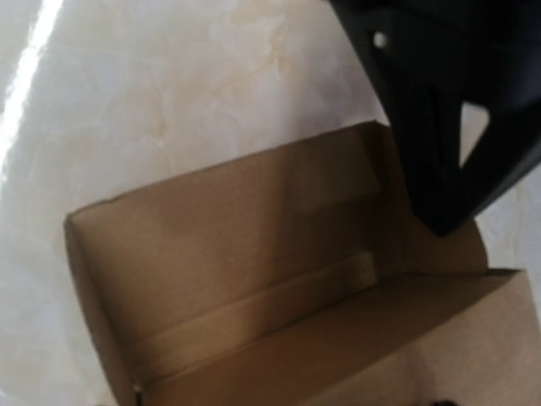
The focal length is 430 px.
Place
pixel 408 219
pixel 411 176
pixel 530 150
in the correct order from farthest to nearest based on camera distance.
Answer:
pixel 408 219, pixel 411 176, pixel 530 150

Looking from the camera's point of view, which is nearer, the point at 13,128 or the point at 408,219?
the point at 13,128

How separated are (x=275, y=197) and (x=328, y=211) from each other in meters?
0.020

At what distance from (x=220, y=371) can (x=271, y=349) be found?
0.055 ft

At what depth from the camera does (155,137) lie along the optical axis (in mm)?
142

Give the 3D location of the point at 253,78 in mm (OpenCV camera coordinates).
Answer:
(-5, -46, 155)

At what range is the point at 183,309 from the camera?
0.437 feet

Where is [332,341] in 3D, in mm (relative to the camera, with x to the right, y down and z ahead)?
(18, 38, 114)

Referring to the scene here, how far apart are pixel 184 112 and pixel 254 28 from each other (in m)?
0.044

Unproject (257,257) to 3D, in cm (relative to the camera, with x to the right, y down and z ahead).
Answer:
(-0.3, 1.8, 14.2)

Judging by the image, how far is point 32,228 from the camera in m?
0.127

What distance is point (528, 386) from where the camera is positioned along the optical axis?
0.105 metres

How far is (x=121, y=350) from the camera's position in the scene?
0.126 meters

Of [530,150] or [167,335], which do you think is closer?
[530,150]

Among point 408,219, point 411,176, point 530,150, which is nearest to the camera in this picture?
point 530,150

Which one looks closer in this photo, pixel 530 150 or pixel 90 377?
pixel 530 150

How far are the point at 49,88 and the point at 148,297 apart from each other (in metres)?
0.076

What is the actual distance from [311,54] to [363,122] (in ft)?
0.110

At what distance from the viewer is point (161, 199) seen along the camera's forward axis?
0.133 metres

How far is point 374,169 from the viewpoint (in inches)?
6.06

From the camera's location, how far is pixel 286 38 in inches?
6.34

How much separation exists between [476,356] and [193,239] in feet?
0.290

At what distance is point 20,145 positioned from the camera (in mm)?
128
